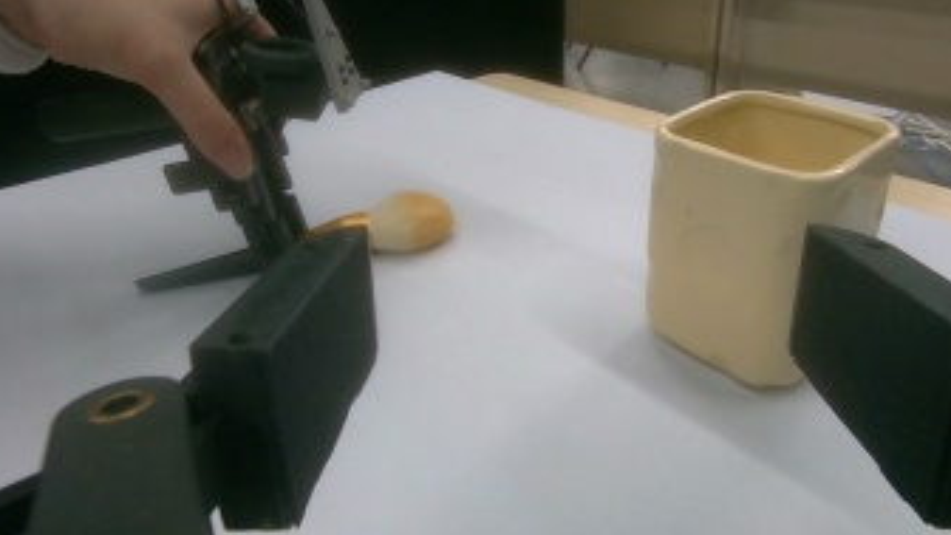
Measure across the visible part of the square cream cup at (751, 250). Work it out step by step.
Real span ≈ 13.2 cm
Edge pixels: (724, 371), (787, 98)
Span in the image = sqrt((787 - 724)^2 + (371 - 98)^2) = 280 px
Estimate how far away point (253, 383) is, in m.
0.064
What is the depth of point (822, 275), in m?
0.095
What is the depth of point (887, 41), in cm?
144.3
